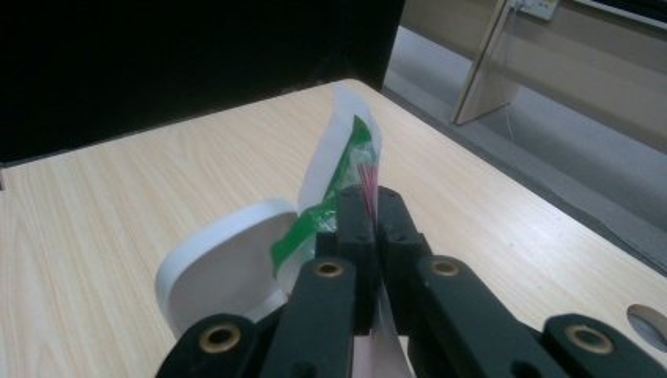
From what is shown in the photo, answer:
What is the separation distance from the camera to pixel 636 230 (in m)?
1.44

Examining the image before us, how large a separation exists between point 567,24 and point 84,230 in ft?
5.41

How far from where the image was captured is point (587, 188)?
1606mm

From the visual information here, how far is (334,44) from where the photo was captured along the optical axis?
1.17m

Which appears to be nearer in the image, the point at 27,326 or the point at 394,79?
the point at 27,326

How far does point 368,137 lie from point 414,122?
444mm

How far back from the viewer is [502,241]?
0.39 meters

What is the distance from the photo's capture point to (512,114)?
2.02m

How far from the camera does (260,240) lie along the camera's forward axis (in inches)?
5.90

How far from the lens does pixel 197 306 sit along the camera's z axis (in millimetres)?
146

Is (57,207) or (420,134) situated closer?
(57,207)

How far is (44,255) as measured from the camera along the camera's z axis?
1.022ft

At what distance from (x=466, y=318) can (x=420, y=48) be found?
2.62 meters

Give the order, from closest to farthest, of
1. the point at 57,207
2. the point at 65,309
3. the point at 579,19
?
1. the point at 65,309
2. the point at 57,207
3. the point at 579,19

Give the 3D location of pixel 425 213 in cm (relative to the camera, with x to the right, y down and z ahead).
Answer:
(11.1, 2.9, 40.9)

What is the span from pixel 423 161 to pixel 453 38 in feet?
4.77

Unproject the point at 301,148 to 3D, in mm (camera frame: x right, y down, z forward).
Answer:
(-43, -55, 470)
